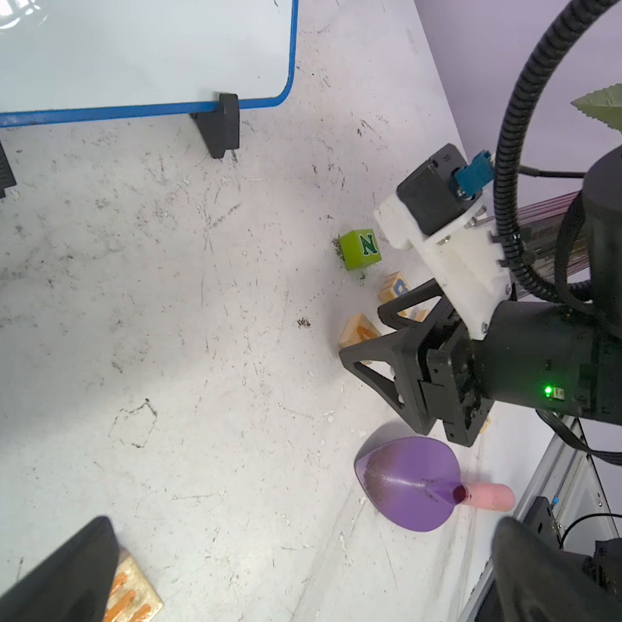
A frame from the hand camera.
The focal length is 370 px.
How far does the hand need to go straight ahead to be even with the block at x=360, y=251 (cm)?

26.0cm

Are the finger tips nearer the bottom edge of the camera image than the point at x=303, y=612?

no

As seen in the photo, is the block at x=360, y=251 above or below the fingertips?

above

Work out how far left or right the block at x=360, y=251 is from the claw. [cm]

4.5cm right

